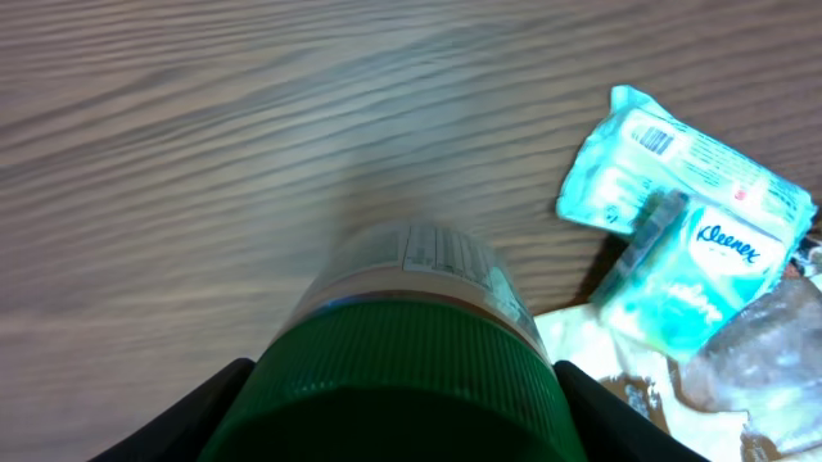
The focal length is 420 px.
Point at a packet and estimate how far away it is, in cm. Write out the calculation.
Pixel: (700, 263)
Edges: (646, 343), (735, 217)
Size in pixels = √((735 − 646)² + (343 − 217)²) = 154 px
Actual size ≈ 7.2 cm
Distance = focal length × actual size ÷ size in pixels = 420 × 7.2 ÷ 154 = 19.6 cm
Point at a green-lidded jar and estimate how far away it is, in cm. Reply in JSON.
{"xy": [403, 374], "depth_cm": 5.7}
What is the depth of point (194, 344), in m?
0.237
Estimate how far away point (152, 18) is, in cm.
21.7
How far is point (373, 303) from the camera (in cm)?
7.3
